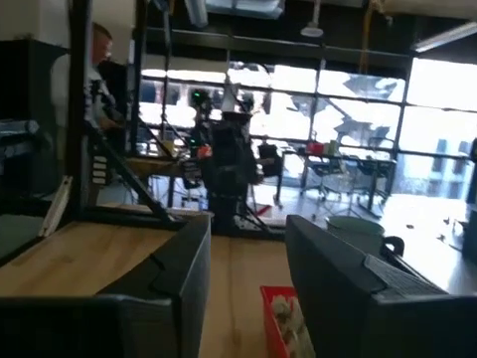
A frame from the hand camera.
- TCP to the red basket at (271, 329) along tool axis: 7 in
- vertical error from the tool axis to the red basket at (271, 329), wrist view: down: 9 in
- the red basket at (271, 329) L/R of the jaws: right
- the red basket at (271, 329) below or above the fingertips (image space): below
